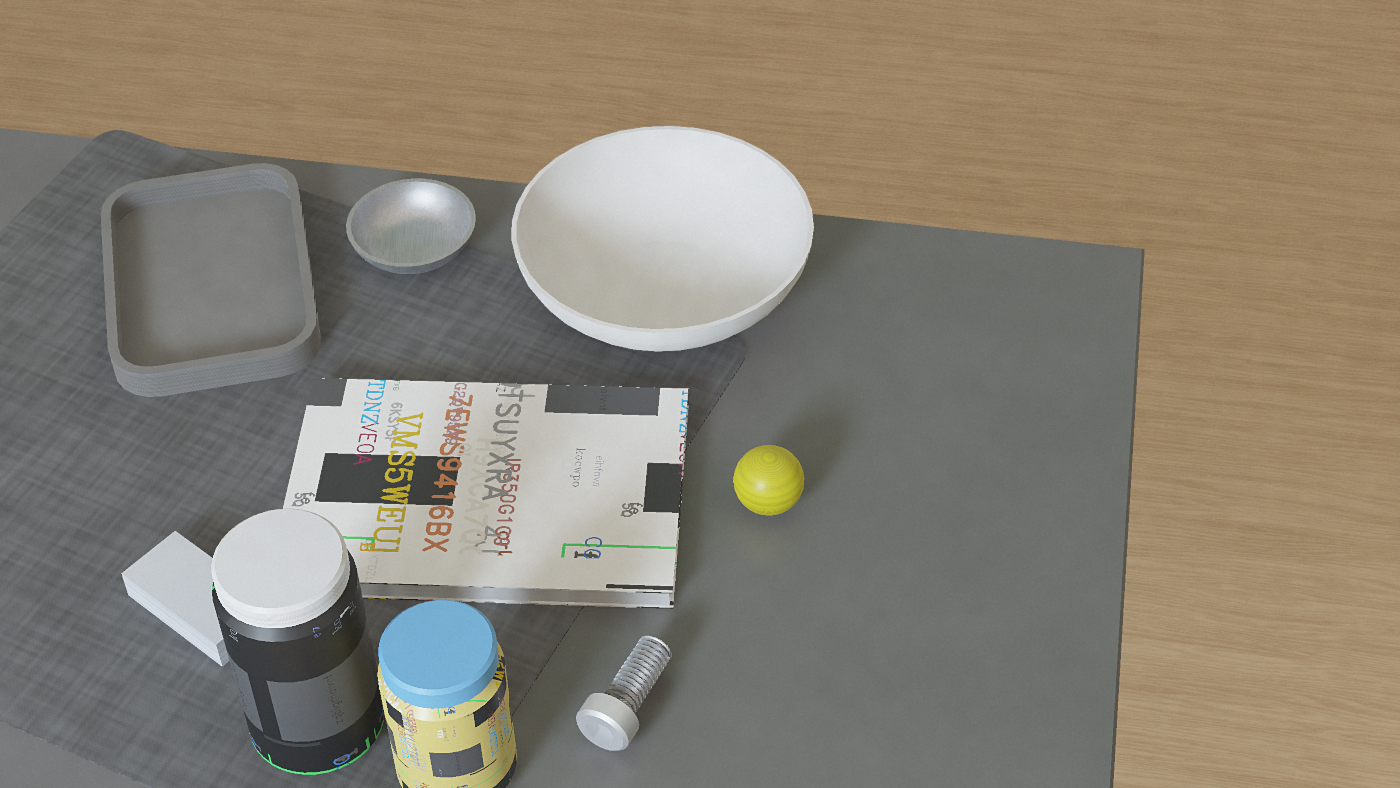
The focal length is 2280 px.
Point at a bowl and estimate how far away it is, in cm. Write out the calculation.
Location: (662, 236)
Opposite edges: (512, 238), (811, 238)
Span in the image = 811 - 512 = 299 px
Physical span ≈ 18.2 cm
Depth = focal length * physical span / span in the image = 2280 * 18.2 / 299 = 138.8 cm
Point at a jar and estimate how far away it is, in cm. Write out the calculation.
Location: (446, 698)
Opposite edges: (383, 705), (507, 689)
Span in the image = sqrt((507 - 383)^2 + (705 - 689)^2) = 125 px
Physical span ≈ 6.0 cm
Depth = focal length * physical span / span in the image = 2280 * 6.0 / 125 = 109.4 cm
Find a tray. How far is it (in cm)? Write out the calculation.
Location: (208, 280)
Opposite edges: (105, 294), (310, 265)
Span in the image = sqrt((310 - 105)^2 + (294 - 265)^2) = 207 px
Physical span ≈ 12.5 cm
Depth = focal length * physical span / span in the image = 2280 * 12.5 / 207 = 137.7 cm
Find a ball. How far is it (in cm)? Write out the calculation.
Location: (768, 480)
Opposite edges: (769, 445), (769, 515)
Span in the image = 515 - 445 = 70 px
Physical span ≈ 3.9 cm
Depth = focal length * physical span / span in the image = 2280 * 3.9 / 70 = 127.0 cm
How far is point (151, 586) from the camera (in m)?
1.24
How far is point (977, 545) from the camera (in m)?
1.28
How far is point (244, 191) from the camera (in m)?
1.48
